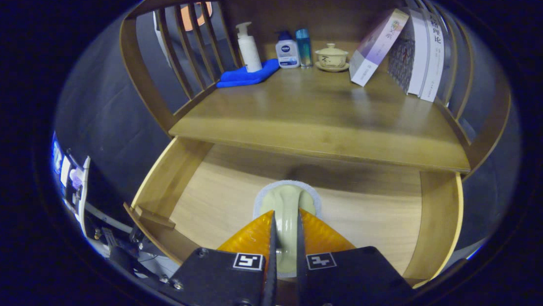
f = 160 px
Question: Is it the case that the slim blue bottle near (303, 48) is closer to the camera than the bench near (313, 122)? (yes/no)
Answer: No.

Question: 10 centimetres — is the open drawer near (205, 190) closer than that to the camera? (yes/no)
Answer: No.

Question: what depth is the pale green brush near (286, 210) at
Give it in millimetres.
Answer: 136 millimetres.

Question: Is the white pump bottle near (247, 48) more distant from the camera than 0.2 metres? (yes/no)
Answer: Yes.

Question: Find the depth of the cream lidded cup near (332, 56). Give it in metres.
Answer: 0.274 metres.

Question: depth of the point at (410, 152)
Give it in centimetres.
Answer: 13.1 centimetres.

